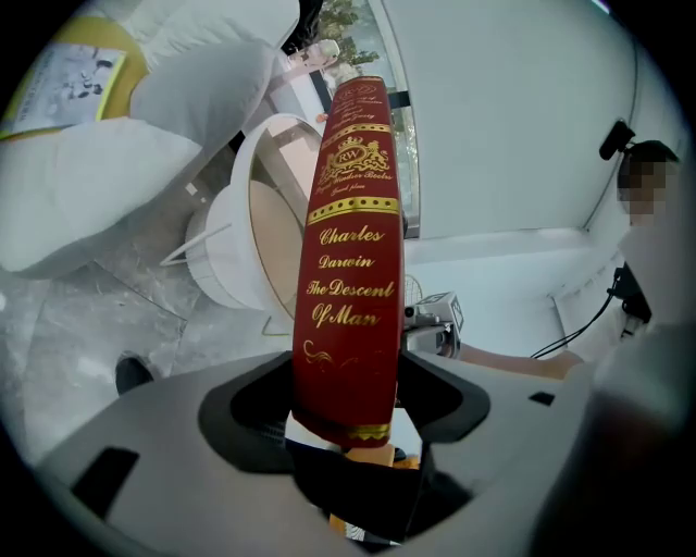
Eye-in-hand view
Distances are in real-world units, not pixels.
> Work out how far the spot at (435, 234) is from the spot at (317, 404).
123.3 centimetres
> How much distance separates the camera from the spot at (435, 234)?
106.0 centimetres
> In this photo, does the spot at (307, 363) lie less than 3 centimetres from the point the shot was taken from? Answer yes or no.
no
